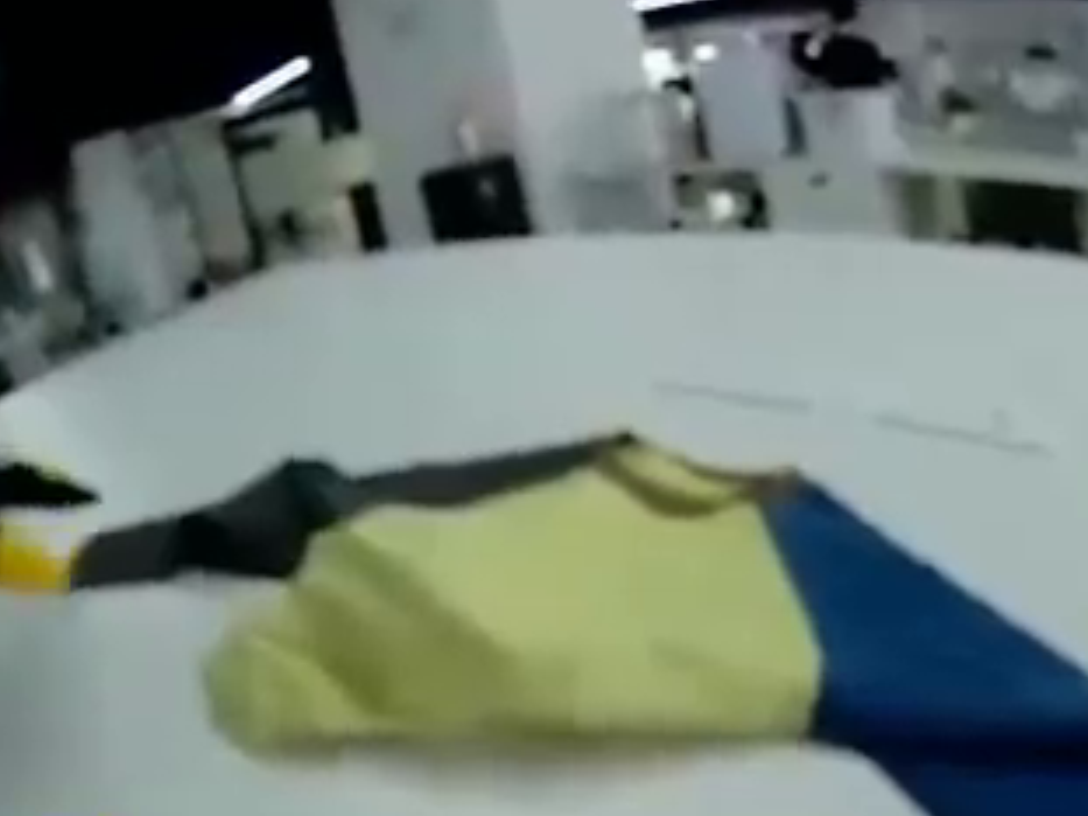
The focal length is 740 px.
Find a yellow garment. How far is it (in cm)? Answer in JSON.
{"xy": [606, 604], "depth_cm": 29.4}
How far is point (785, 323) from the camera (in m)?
0.66
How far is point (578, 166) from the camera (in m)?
2.80
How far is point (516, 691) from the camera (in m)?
0.26
